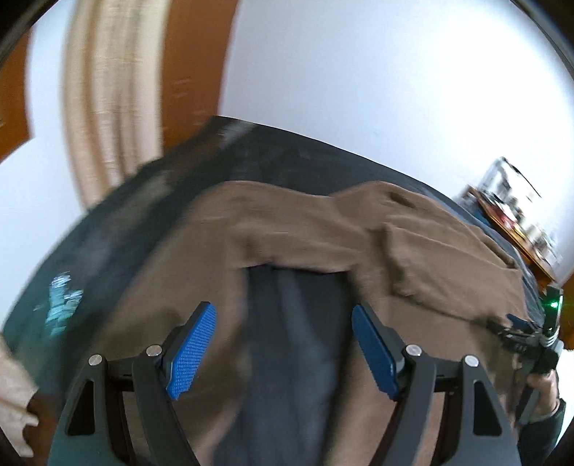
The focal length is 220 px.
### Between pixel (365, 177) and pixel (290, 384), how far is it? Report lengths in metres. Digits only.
0.43

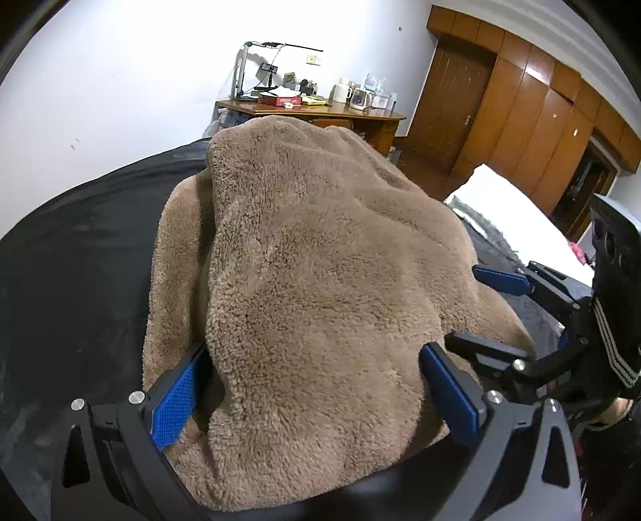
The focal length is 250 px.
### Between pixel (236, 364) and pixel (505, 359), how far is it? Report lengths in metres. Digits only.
0.12

